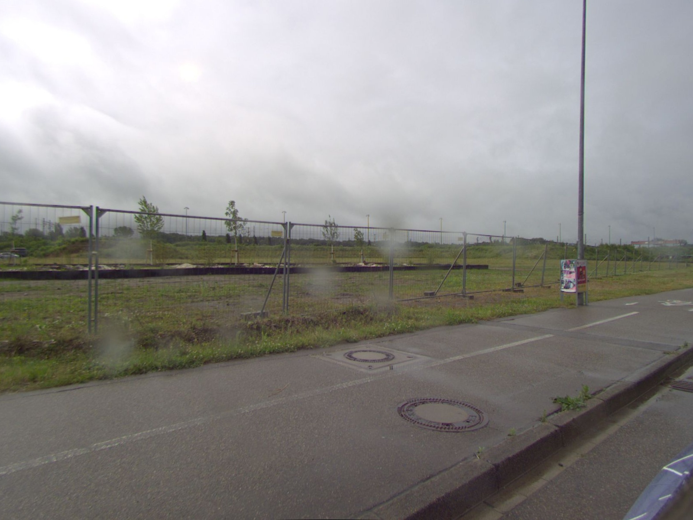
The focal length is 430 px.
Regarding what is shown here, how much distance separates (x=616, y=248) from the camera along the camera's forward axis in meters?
30.6

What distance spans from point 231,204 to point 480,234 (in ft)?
88.8

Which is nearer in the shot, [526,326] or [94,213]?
[94,213]

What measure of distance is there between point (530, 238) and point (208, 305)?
12.0m

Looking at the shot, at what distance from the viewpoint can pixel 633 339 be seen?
23.3ft

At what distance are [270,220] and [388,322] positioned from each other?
9.35ft

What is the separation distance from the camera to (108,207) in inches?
237

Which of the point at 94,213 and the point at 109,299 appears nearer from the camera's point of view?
the point at 94,213

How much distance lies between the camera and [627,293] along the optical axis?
1543 cm

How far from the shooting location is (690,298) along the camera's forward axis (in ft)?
46.3

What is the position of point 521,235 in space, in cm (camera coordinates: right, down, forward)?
(648, -87, 1618)

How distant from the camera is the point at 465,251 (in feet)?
44.1

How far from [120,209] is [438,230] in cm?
864

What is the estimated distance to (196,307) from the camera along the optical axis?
34.8 ft

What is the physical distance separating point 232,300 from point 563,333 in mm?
8635

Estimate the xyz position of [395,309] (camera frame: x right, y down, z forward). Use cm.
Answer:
(101, 99, 897)

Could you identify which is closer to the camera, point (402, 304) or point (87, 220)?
point (87, 220)

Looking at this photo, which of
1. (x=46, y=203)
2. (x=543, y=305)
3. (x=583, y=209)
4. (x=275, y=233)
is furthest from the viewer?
(x=583, y=209)

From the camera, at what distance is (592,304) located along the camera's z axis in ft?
38.8

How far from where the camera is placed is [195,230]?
22.6 ft

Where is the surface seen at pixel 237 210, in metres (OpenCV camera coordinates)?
(-9.39, -4.08, 36.49)

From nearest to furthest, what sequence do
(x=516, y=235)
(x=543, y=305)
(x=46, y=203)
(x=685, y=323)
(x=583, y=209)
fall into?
(x=46, y=203) → (x=685, y=323) → (x=543, y=305) → (x=583, y=209) → (x=516, y=235)

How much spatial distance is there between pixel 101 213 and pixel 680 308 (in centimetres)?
1321
